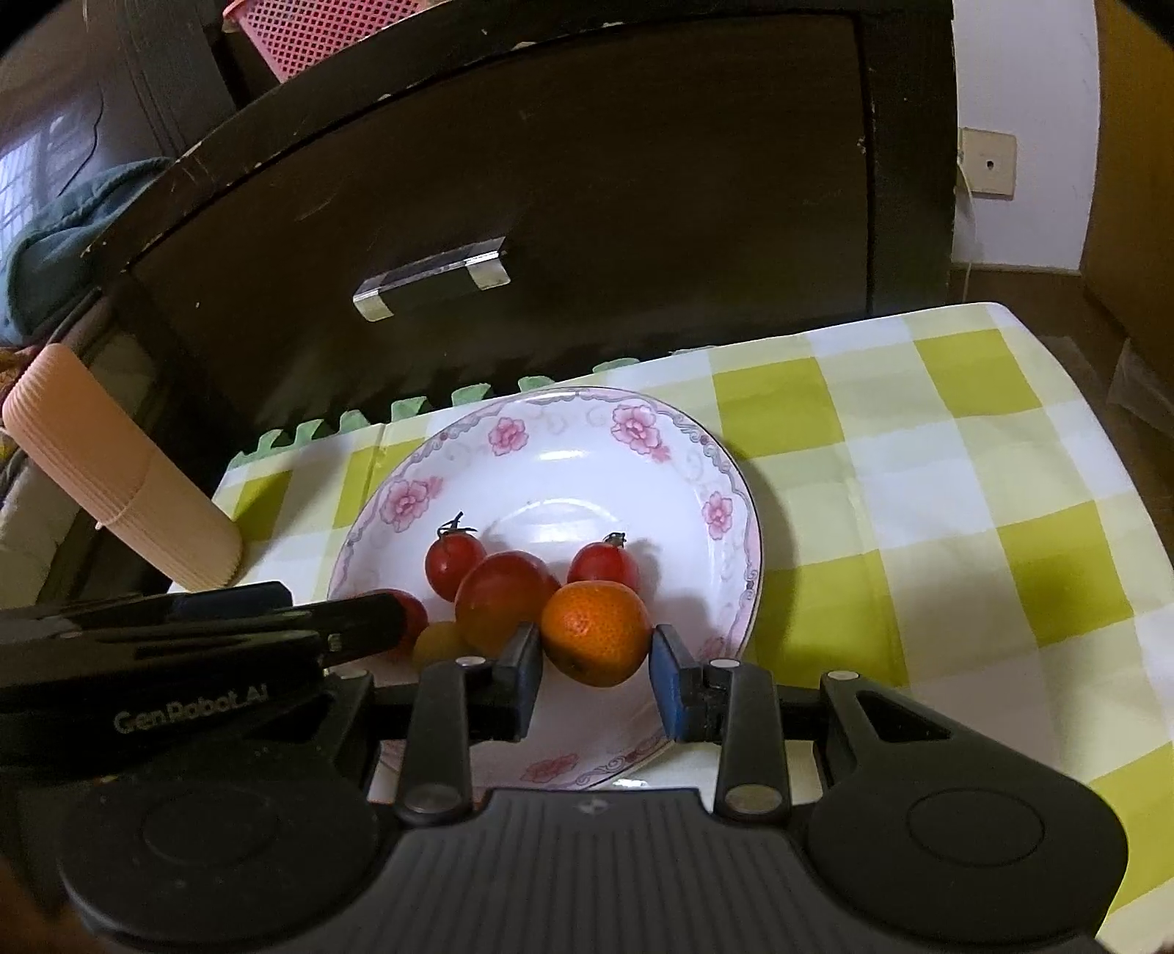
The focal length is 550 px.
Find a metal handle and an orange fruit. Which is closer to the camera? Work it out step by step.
Metal handle: pixel (475, 266), depth ≈ 24.1 cm
Orange fruit: pixel (596, 627), depth ≈ 13.2 cm
Depths: 13.2 < 24.1
Closer to the camera: orange fruit
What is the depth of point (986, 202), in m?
0.472
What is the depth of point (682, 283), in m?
0.258
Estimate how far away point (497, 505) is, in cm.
25.5
